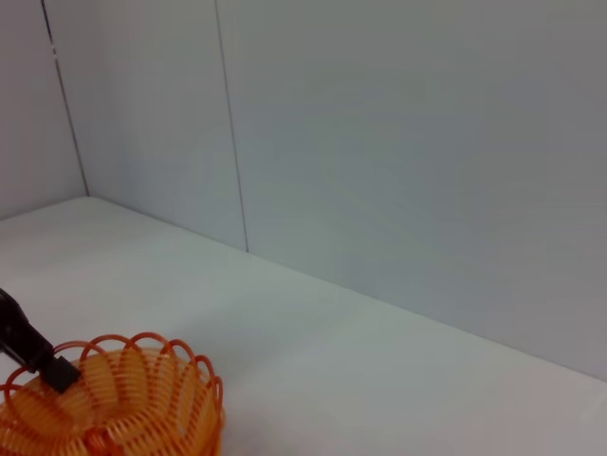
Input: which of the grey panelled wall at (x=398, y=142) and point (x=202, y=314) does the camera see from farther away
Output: Point (x=202, y=314).
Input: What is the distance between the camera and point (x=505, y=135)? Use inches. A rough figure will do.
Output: Around 15 inches.
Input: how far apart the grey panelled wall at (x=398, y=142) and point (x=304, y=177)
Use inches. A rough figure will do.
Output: Around 4 inches.
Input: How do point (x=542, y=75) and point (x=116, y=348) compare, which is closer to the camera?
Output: Point (x=542, y=75).
